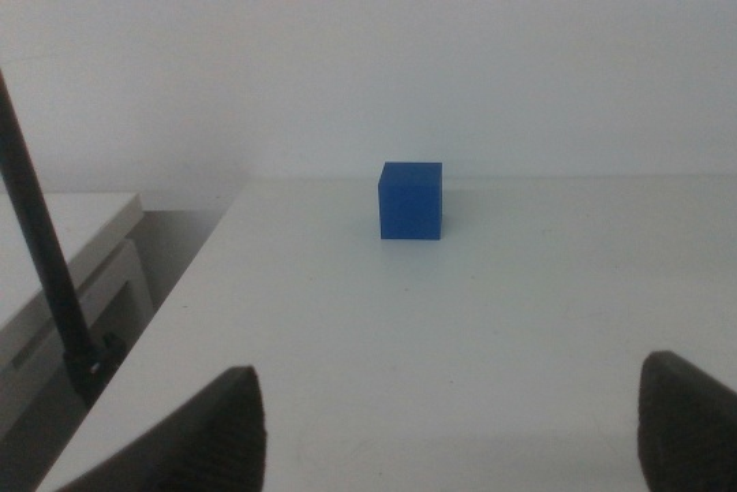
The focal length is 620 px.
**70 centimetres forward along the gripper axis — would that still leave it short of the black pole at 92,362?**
no

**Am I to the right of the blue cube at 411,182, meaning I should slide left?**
yes

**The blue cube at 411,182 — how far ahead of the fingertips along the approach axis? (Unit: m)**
approx. 0.392 metres

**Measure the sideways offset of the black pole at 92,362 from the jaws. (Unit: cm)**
left 26.0 centimetres

